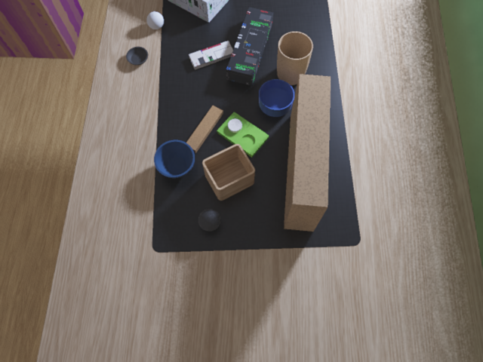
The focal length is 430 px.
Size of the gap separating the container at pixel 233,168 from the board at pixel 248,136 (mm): 17
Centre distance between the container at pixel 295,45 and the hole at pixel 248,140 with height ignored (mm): 200
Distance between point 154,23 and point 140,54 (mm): 80
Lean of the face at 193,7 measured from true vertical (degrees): 0
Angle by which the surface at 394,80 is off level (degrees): 0
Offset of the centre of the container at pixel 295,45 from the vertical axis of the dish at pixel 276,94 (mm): 84
